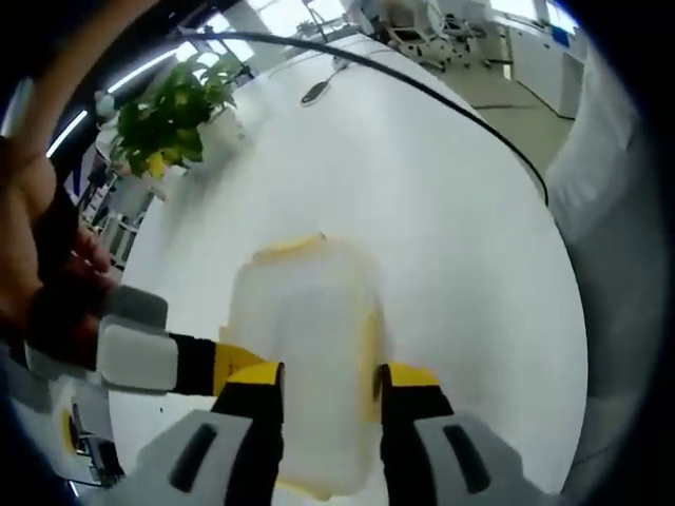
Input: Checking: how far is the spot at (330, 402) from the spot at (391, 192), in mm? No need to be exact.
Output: 223 mm
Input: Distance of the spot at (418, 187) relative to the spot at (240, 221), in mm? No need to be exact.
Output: 262 mm
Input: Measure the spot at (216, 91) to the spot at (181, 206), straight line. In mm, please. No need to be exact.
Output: 323 mm
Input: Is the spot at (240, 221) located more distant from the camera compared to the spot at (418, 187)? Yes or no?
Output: yes
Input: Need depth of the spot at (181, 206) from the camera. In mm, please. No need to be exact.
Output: 500 mm
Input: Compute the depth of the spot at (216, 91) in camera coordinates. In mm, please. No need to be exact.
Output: 359 mm
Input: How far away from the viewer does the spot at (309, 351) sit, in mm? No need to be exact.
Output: 199 mm
